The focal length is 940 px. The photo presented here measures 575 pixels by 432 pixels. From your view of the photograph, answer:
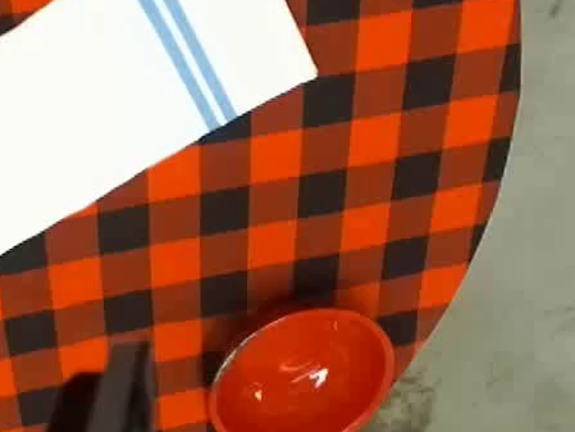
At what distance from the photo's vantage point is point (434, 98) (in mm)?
733

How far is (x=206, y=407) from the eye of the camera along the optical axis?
84.8cm

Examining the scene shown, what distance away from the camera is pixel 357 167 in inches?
29.38

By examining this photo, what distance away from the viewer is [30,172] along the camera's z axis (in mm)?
663

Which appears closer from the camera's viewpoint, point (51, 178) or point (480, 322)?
point (51, 178)

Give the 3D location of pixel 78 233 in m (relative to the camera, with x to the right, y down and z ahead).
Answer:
(-0.158, 0.014, 0.702)

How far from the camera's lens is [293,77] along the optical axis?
27.01 inches

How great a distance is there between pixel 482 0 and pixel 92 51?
284 mm

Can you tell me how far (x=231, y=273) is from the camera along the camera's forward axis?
765 mm

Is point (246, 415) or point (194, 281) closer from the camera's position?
point (194, 281)

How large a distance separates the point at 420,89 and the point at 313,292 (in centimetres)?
19.7

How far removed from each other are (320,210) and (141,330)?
17.8 cm

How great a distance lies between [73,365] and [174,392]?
99 millimetres

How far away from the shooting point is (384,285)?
32.41 inches

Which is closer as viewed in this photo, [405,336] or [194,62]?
[194,62]

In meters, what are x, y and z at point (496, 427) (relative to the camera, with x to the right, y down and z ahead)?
(0.484, 0.494, 2.197)

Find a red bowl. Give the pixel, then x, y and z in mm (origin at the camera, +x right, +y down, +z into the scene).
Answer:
(302, 386), at (14, 157, 859)

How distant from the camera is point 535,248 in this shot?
1936 mm
